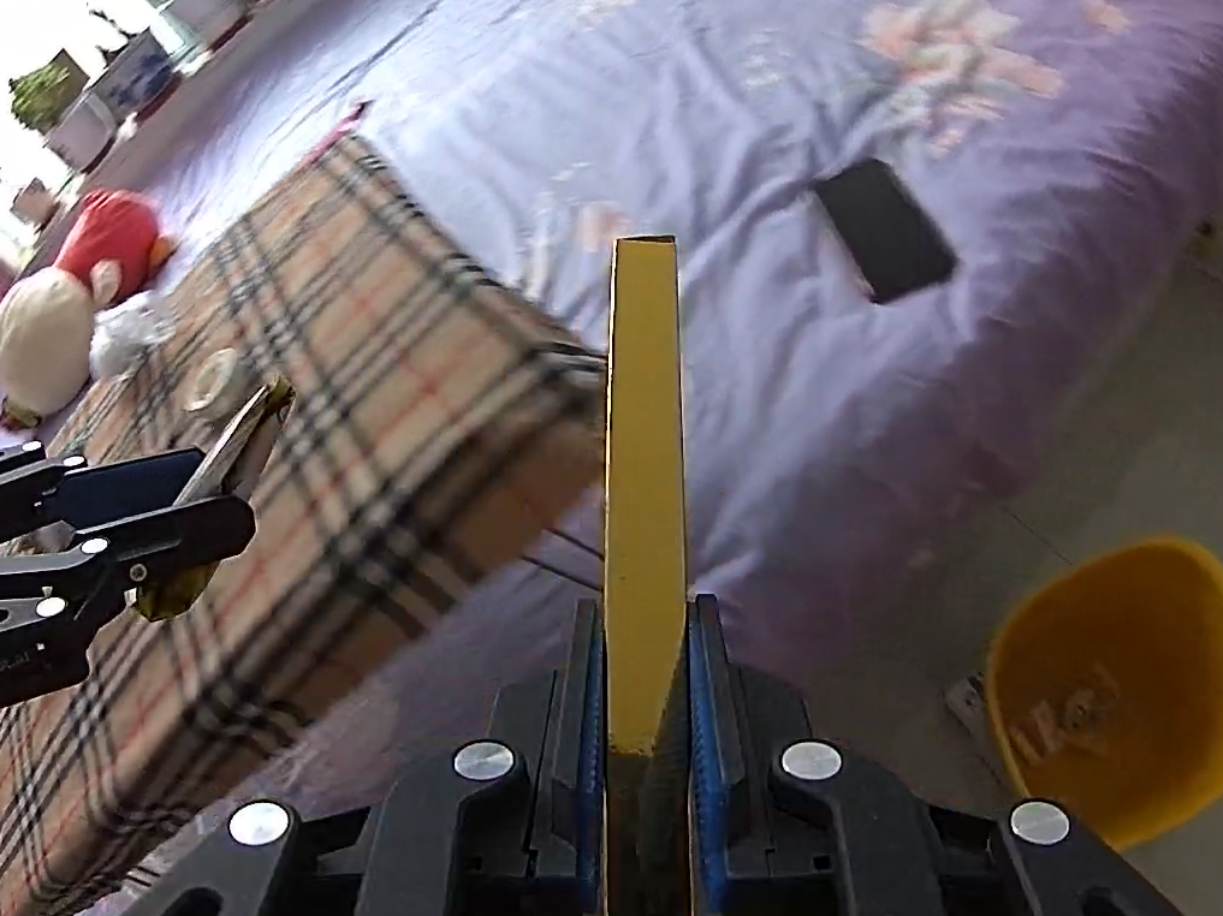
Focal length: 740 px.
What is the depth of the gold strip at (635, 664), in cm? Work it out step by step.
True size ~ 1.2 cm
Opposite edges: (604, 665), (683, 663)
Size in pixels = sqrt((683 - 604)**2 + (665 - 663)**2) = 79 px
Depth = focal length * true size / size in pixels = 740 * 1.2 / 79 = 11.2 cm
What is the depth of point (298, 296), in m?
0.361
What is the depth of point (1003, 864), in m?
0.061
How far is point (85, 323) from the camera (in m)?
1.100
